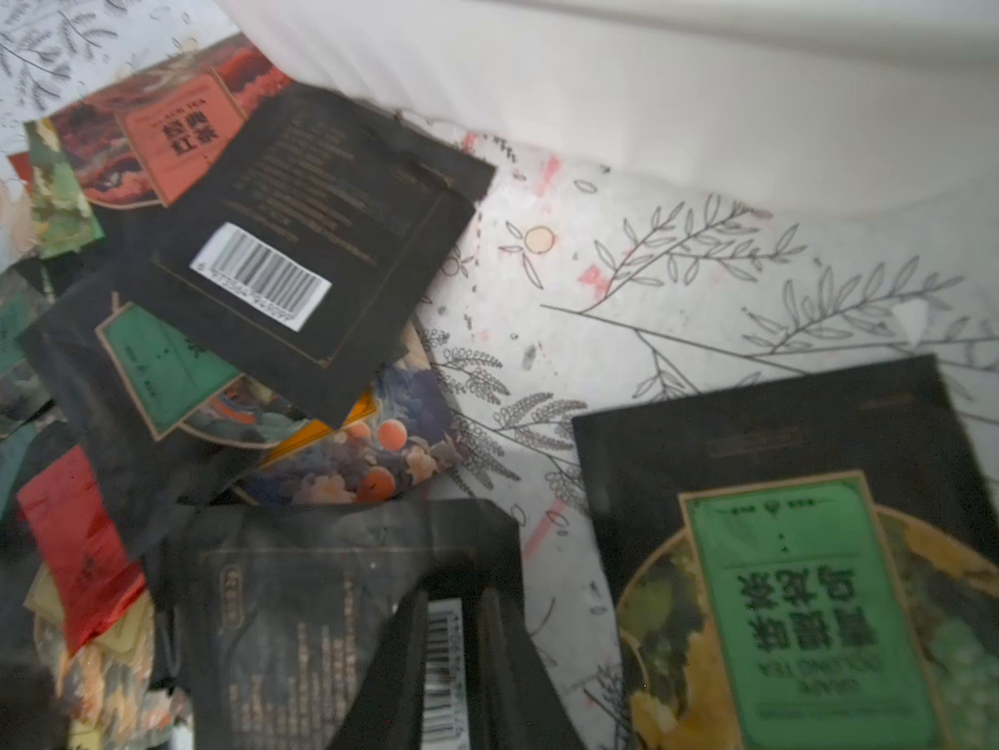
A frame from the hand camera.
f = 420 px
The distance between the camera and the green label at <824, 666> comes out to 8.7 centimetres.
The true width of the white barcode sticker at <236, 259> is 1.6 centimetres.
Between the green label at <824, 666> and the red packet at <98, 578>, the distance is 18.9 centimetres.
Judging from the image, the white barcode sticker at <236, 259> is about 3.7 centimetres long.
